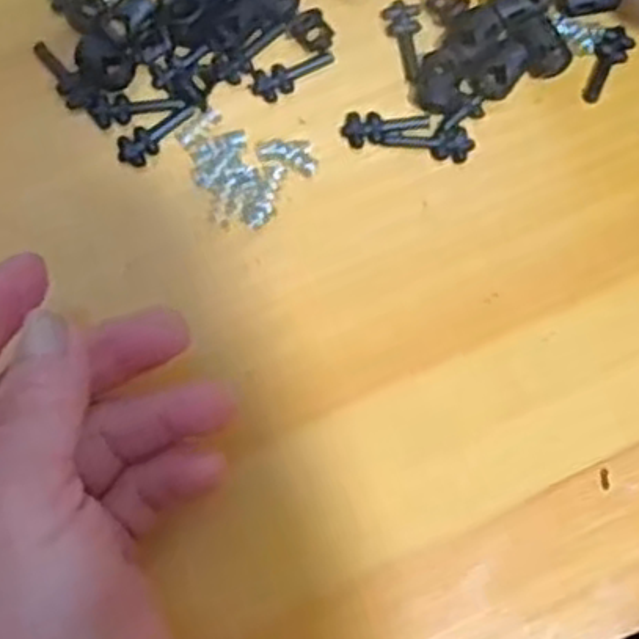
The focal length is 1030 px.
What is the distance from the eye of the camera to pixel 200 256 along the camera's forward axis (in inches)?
13.04

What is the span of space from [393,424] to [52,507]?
0.418 ft

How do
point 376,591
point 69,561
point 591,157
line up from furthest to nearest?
point 591,157
point 376,591
point 69,561

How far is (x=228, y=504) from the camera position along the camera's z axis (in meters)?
0.31

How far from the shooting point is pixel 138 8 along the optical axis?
1.119ft

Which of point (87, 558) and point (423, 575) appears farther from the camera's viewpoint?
point (423, 575)

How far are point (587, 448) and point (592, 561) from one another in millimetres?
33

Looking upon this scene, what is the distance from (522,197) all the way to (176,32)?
5.05 inches

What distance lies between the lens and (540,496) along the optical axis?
32.2 cm

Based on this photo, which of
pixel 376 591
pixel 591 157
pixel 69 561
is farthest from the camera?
pixel 591 157

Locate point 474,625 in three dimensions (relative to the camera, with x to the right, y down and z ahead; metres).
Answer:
(0.045, 0.089, 0.315)

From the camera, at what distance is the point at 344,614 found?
1.025 ft

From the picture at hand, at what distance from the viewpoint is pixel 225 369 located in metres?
0.32

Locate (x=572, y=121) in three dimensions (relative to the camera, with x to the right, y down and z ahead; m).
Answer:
(0.085, -0.067, 0.349)

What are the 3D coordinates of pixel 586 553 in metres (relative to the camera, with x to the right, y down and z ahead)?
(0.079, 0.069, 0.320)

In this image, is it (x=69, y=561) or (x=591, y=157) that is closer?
(x=69, y=561)

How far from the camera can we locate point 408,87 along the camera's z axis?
1.138 feet

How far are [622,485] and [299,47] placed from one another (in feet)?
0.57

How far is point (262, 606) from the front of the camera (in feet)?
1.01

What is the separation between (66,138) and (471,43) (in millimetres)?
140

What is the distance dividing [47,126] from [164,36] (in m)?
0.05

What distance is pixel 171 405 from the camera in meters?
0.29
